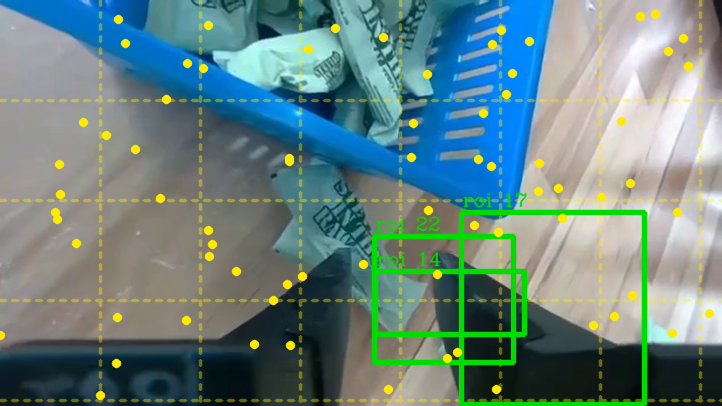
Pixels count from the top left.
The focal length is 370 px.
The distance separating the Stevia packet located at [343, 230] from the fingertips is 3 centimetres.
